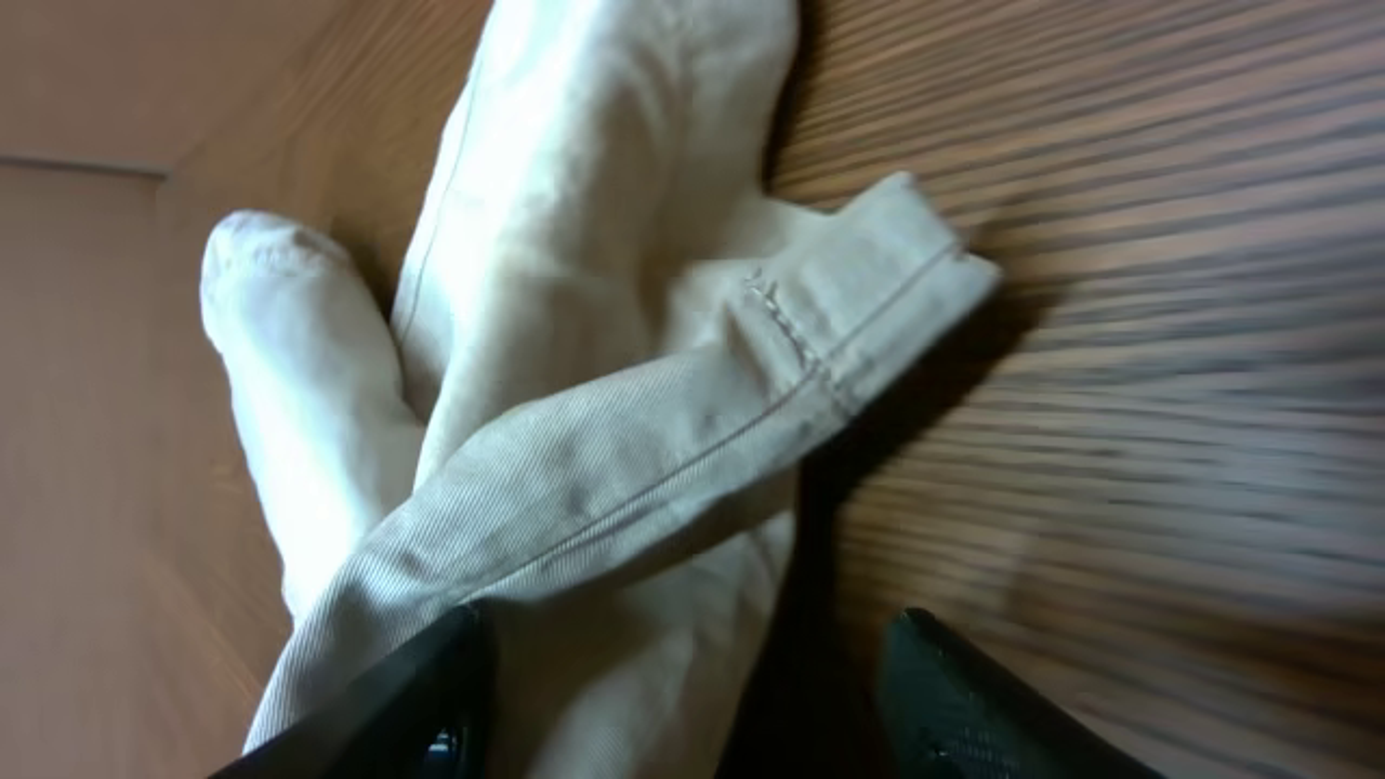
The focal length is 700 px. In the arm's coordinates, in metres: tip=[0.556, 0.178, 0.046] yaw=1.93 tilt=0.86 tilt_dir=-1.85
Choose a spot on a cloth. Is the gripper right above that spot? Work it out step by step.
Cloth: at (656, 323)
Where the gripper would land: (879, 578)
Offset right in the picture: about -0.044 m
Offset up in the picture: about 0.051 m
Picture right, in the arm's axes = (cos(yaw), sin(yaw)) = (cos(1.93), sin(1.93)) = (-0.352, 0.936)
Picture up, in the arm's axes = (-sin(yaw), cos(yaw)) = (-0.936, -0.352)
Move = offset right * picture right + offset up * picture up = -0.044 * (-0.352, 0.936) + 0.051 * (-0.936, -0.352) = (-0.032, -0.059) m
Target = tip + move = (0.556, 0.178) + (-0.032, -0.059) = (0.524, 0.119) m
Length of the move = sqrt((-0.032)^2 + (-0.059)^2) = 0.067 m
Lined up (within 0.02 m)? 0.067 >= 0.02, so no
